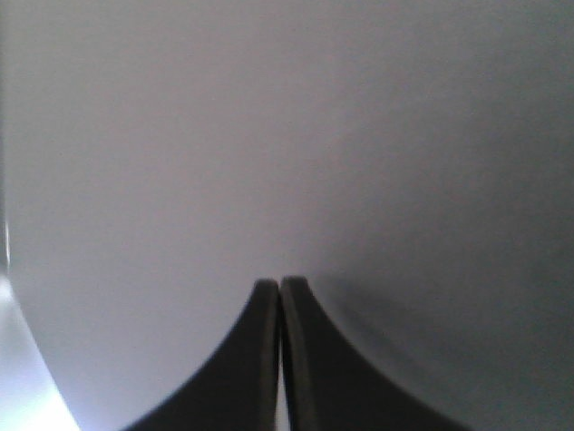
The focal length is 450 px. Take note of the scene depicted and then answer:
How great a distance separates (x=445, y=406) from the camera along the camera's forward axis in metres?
0.114

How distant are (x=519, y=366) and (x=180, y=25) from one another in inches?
5.39

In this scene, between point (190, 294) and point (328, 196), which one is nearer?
point (328, 196)

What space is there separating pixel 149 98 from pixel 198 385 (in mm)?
136

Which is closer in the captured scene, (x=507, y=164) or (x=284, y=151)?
(x=507, y=164)

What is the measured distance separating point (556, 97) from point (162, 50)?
128 millimetres

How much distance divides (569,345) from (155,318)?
205 mm

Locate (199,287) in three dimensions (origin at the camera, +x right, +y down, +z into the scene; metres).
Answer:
(-0.039, 0.032, 0.197)

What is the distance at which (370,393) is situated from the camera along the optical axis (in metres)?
0.067

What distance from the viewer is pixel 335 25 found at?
0.105 meters

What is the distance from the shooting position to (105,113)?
0.210 metres

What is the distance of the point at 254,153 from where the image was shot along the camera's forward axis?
0.142 metres

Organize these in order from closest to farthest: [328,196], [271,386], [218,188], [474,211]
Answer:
[271,386], [474,211], [328,196], [218,188]

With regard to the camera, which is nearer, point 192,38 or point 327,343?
point 327,343

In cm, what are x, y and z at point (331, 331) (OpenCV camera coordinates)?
(0.9, 2.3, 8.8)

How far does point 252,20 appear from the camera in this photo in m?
0.124

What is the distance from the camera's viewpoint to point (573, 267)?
85 millimetres

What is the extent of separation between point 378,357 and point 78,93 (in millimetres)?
195

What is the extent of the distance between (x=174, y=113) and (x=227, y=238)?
0.052 meters

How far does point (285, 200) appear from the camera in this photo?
138 mm

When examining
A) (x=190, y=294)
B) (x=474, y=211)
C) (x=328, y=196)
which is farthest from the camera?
(x=190, y=294)

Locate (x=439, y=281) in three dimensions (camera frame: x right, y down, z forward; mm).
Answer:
(35, 15, 105)

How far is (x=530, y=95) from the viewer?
0.080 m
